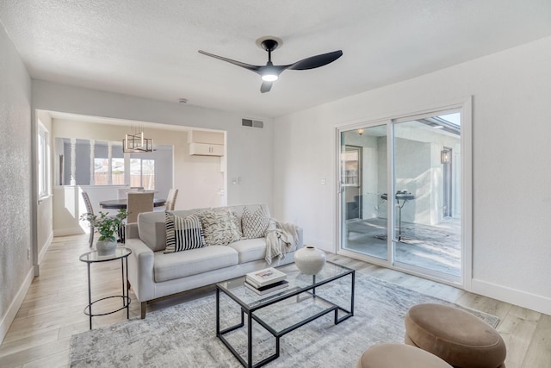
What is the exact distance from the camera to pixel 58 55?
2787 mm

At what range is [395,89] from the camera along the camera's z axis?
366 centimetres

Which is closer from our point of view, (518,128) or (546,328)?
(546,328)

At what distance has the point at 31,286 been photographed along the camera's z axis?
122 inches

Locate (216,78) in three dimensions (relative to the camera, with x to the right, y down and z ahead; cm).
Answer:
(-76, -136, 345)

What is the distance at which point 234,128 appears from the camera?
17.3 ft

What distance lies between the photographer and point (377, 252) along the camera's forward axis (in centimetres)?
406

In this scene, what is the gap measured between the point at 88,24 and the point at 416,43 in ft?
9.68

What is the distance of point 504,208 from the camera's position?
9.04 ft

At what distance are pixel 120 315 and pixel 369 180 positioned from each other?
3593 millimetres

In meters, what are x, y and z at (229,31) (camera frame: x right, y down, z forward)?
(-0.41, -1.34, 2.35)

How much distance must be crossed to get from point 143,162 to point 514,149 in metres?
8.25

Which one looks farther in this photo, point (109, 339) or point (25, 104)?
point (25, 104)

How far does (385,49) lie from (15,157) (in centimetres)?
384

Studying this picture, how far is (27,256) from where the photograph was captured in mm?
3119

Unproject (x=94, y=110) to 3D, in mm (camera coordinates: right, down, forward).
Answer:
(-2616, -1056, 3842)

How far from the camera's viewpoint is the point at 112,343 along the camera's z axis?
2.05 m

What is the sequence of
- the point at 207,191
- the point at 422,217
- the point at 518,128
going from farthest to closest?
the point at 207,191
the point at 422,217
the point at 518,128

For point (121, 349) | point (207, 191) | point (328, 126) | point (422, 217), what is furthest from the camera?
point (207, 191)

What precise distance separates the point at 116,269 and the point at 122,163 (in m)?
3.82

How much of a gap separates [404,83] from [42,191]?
6.15 m

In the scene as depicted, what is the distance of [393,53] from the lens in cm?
276

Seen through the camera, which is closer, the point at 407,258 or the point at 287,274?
the point at 287,274
